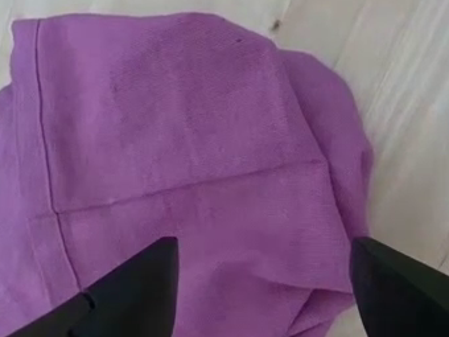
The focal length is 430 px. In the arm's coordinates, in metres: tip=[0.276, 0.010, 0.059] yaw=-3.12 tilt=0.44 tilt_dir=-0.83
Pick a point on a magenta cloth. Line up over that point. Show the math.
Magenta cloth: at (188, 168)
Spot straight below the gripper: (297, 235)
Error right in the picture ≈ -0.041 m
Error up in the picture ≈ 0.025 m
Picture right, in the arm's axes = (cos(yaw), sin(yaw)) = (cos(-3.12), sin(-3.12)) = (-1.000, -0.022)
Picture up, in the arm's axes = (-sin(yaw), cos(yaw)) = (0.022, -1.000)
Move = error right * picture right + error up * picture up = -0.041 * (-1.000, -0.022) + 0.025 * (0.022, -1.000) = (0.042, -0.024) m
Goal = tip + move = (0.276, 0.010) + (0.042, -0.024) = (0.318, -0.014) m
Length of the move = sqrt(0.042^2 + (-0.024)^2) = 0.048 m
Lined up to begin with (within 0.02 m)? 0.048 >= 0.02, so no
